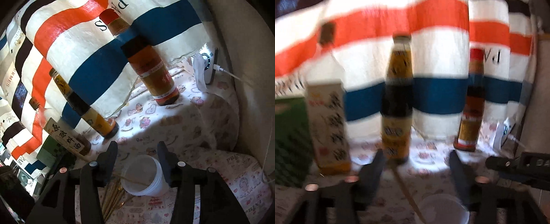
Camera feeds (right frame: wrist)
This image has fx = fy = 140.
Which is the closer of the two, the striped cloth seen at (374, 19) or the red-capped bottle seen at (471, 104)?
the striped cloth
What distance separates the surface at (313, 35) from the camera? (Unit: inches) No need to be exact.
7 in
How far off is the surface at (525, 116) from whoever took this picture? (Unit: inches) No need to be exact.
12 in
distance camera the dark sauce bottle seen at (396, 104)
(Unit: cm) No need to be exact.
24 cm
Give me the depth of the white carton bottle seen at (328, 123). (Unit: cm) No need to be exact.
19 cm
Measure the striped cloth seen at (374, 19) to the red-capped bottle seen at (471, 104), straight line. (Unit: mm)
269 mm
